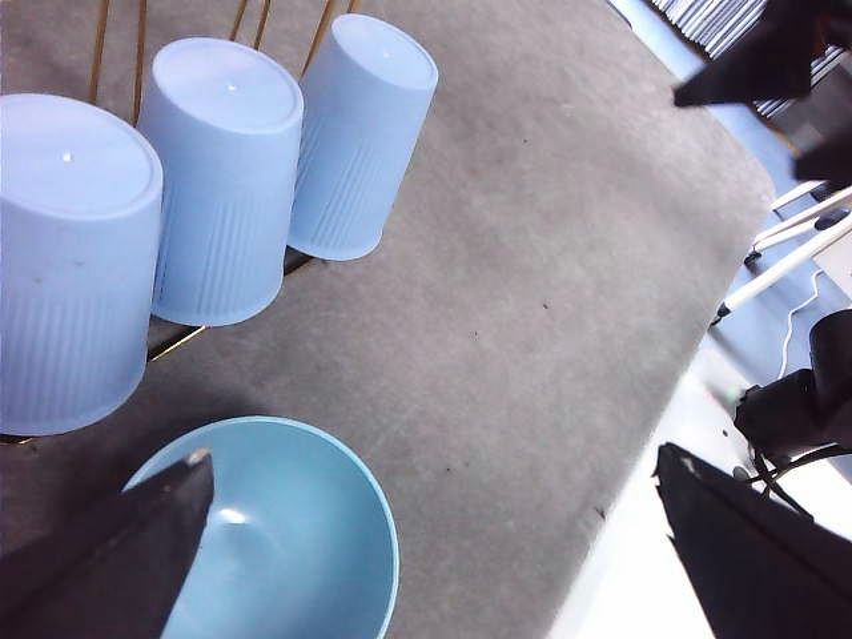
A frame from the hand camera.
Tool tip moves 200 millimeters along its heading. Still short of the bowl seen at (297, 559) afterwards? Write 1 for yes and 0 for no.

0

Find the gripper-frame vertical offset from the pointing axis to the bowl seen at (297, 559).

down 142 millimeters

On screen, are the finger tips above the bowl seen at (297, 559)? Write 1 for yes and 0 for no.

1

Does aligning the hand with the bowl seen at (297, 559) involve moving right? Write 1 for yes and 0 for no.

0

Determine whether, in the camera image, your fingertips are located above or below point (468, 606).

above

